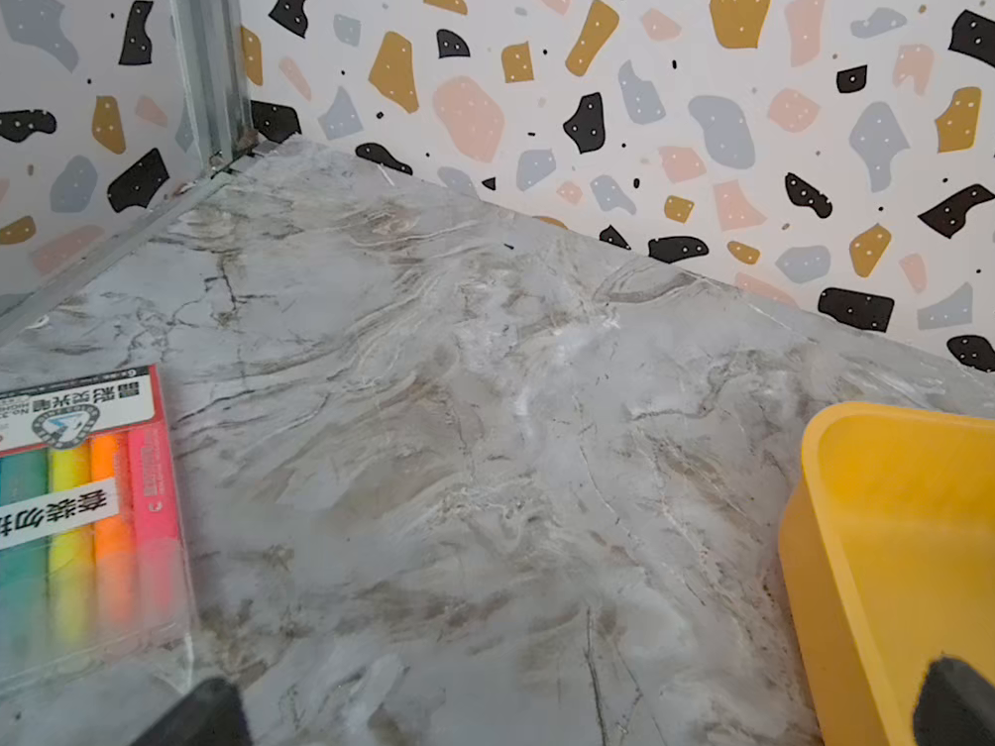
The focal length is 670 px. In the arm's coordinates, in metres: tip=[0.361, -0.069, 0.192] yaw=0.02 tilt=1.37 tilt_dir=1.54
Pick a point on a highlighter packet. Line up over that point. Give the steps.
Highlighter packet: at (35, 559)
Where the gripper would land: below the image
Offset right in the image ≈ -0.171 m
Offset up in the image ≈ 0.105 m
Image right, in the arm's axes = (cos(yaw), sin(yaw)) = (cos(0.02), sin(0.02)) = (1.000, 0.020)
Image up, in the arm's axes = (-sin(yaw), cos(yaw)) = (-0.020, 1.000)
Move = offset right × image right + offset up × image up = -0.171 × (1.000, 0.020) + 0.105 × (-0.020, 1.000) = (-0.173, 0.102) m
New position = tip + move = (0.361, -0.069) + (-0.173, 0.102) = (0.188, 0.033) m
Length of the move = √((-0.173)² + 0.102²) = 0.201 m
Lined up before the move (within 0.02 m)? 0.201 ≥ 0.02, so no
